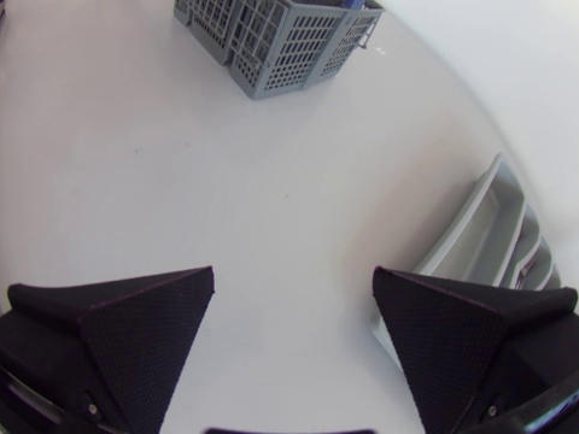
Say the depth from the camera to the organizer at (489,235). Around 31.6cm.
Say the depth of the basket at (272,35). Around 18.5cm.
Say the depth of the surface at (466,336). Around 4.9cm.
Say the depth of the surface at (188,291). Around 8.5cm.
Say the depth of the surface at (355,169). Around 27.6cm.
